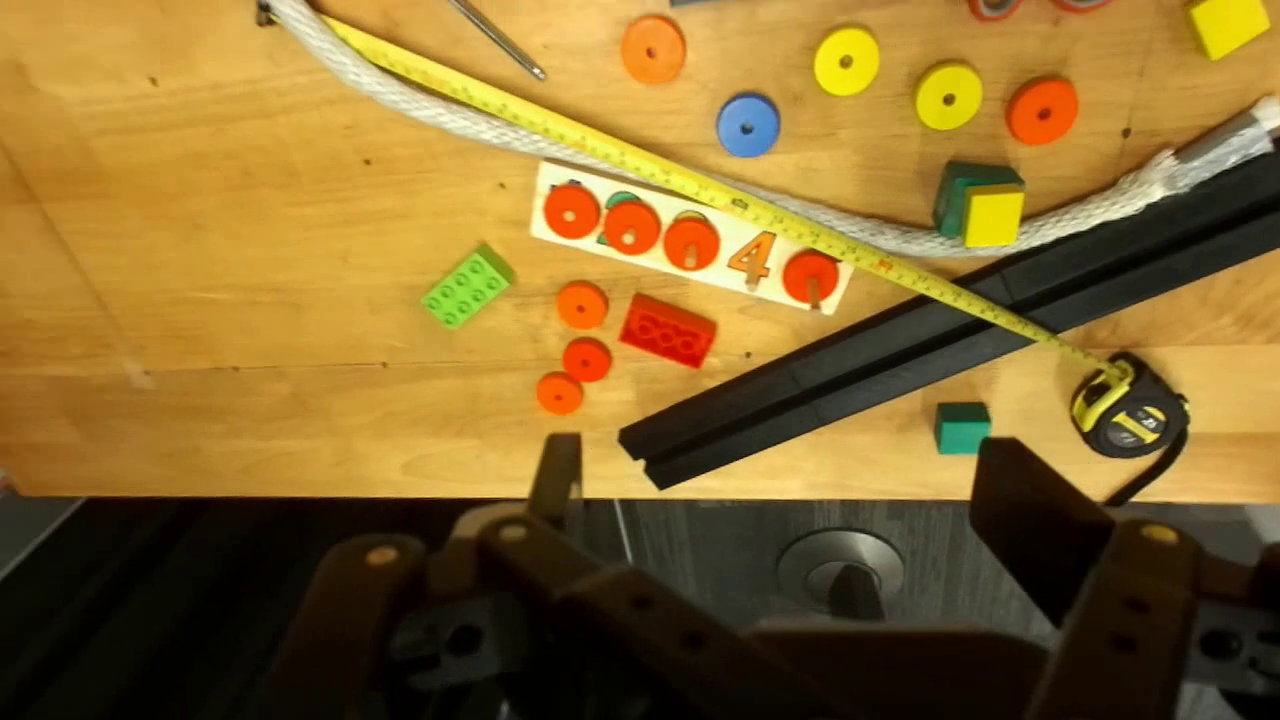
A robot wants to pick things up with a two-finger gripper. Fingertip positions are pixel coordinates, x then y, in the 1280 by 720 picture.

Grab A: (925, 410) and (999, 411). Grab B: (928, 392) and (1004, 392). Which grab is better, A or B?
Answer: A

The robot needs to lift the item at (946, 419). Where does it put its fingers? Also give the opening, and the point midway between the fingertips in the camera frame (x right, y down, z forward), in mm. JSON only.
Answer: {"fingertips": [[918, 434], [1002, 411]], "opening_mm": 61, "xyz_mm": [241, 45, 557]}

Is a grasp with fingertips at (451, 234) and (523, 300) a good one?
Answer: Yes

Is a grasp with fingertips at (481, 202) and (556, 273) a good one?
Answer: No

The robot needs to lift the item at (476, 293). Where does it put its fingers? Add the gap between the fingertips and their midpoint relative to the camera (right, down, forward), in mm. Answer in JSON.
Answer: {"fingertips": [[443, 257], [496, 308]], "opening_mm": 53, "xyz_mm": [-127, -59, 540]}

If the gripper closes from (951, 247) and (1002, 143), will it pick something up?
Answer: Yes

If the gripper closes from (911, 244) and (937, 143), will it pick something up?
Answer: No

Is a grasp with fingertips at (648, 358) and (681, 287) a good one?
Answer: Yes

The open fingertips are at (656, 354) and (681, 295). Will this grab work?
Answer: Yes

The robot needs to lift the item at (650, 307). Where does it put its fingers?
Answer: [[620, 297], [718, 350]]

